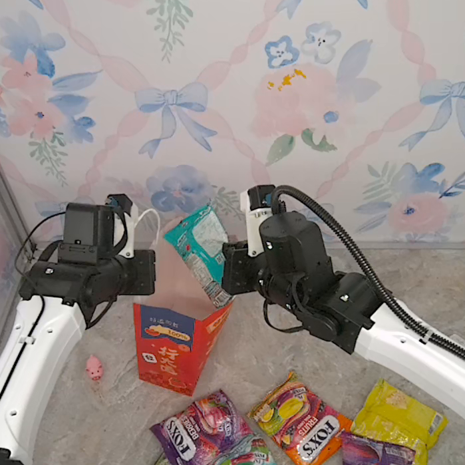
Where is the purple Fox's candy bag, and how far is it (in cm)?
(190, 440), 86.8 cm
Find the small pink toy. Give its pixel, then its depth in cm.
(93, 368), 98.8 cm
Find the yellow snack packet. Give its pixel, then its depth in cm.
(388, 414), 91.9 cm
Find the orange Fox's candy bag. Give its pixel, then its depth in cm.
(312, 432), 90.3 cm
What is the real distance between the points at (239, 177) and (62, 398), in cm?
60.1
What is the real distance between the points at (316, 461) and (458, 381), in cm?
45.0
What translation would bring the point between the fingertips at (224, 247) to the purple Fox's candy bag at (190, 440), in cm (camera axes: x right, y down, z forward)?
-6.2, 32.6, 10.4
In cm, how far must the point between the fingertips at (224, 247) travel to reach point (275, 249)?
20.8
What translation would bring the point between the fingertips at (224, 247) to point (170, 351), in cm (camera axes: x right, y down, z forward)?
-9.4, 16.9, 8.4
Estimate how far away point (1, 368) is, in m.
0.483
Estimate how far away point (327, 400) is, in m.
0.968
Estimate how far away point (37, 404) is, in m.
0.480
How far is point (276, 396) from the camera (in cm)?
94.6
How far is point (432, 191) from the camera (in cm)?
115.4
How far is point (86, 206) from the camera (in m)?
0.600
